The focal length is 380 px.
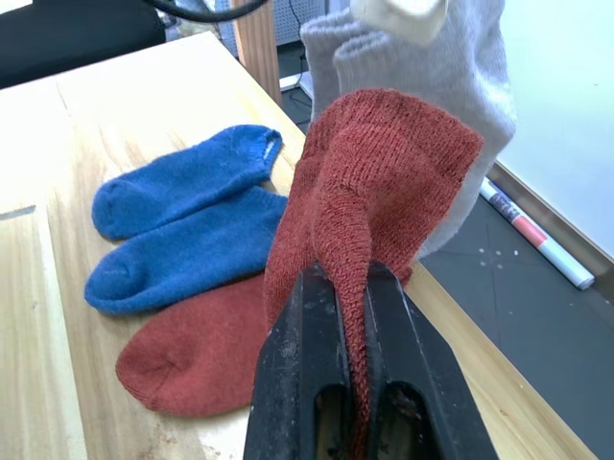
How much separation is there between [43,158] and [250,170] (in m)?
0.230

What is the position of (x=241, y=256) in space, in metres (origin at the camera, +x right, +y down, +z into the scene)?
(-0.048, 0.021, 0.275)

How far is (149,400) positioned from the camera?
22.3 centimetres

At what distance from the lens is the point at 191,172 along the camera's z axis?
337mm

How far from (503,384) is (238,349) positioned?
0.556 ft

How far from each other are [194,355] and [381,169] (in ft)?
0.635

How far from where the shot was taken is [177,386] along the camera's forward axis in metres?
0.226

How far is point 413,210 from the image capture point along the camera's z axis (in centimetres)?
10.4

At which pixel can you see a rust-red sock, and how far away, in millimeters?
(385, 181), 94 millimeters

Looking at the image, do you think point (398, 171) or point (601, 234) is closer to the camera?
point (398, 171)

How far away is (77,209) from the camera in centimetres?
33.7

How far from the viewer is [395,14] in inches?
3.70

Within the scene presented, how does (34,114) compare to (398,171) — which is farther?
(34,114)

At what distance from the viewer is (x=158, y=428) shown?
0.734ft

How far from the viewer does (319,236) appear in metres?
0.088

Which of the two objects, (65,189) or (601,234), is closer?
(65,189)

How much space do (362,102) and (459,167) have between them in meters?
0.033

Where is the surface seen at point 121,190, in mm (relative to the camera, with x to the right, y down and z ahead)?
(-159, -32, 318)
